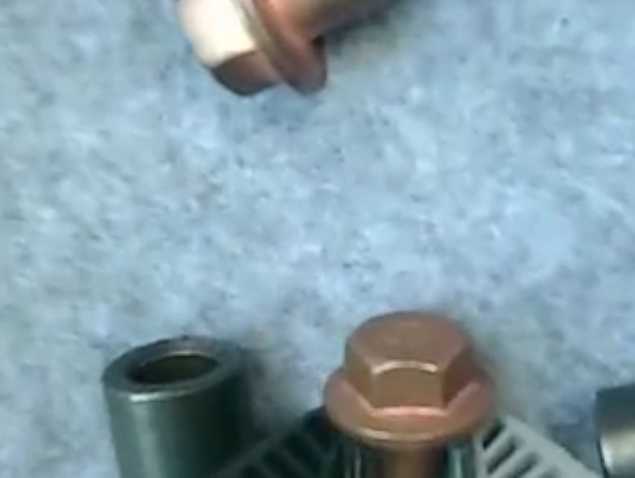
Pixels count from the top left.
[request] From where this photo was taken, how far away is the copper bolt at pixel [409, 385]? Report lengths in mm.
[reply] 103mm.
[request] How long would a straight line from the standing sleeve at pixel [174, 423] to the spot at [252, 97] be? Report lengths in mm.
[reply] 40mm.
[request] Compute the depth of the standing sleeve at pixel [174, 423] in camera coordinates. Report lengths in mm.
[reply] 111mm.
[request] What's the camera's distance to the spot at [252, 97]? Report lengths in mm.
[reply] 109mm.
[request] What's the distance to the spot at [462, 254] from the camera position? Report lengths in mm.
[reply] 108mm.
